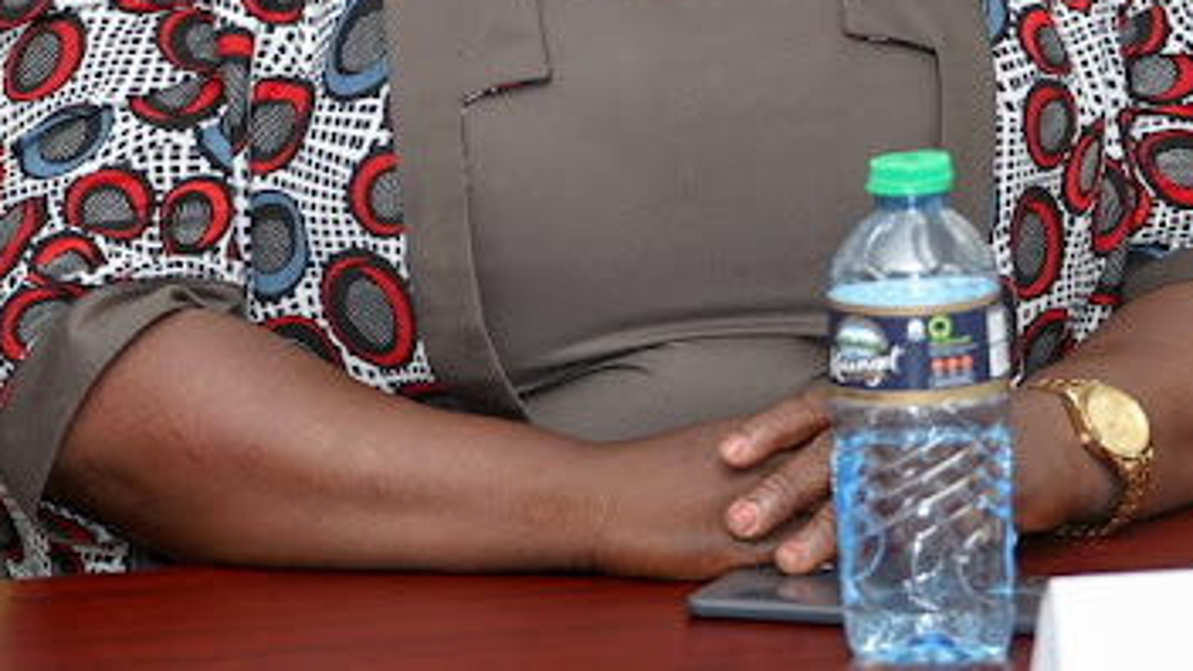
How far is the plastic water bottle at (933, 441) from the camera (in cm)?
265.2
